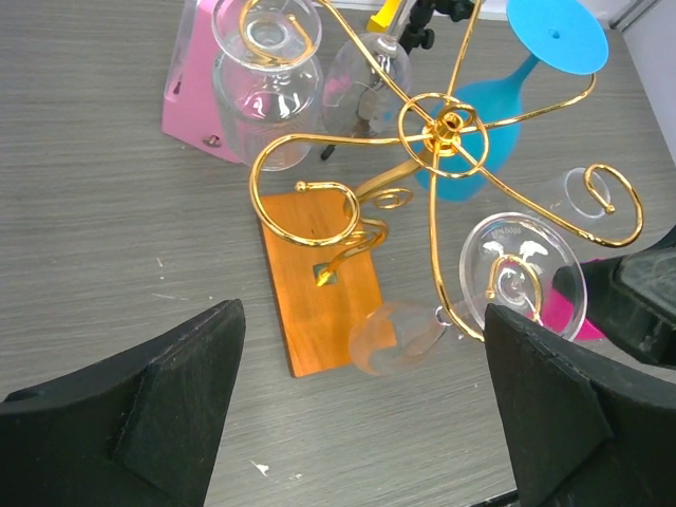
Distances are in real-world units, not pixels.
I want to know how far the spot at pixel (213, 452) is from the spot at pixel (565, 67). Tell me briefly.
approx 0.288 metres
How far is the spot at pixel (438, 210) away from the spot at pixel (408, 222)? Answer in a sentence.
I'd say 0.057 metres.
depth of the spot at pixel (565, 67)
Tell me briefly.
Looks like 0.276 metres.
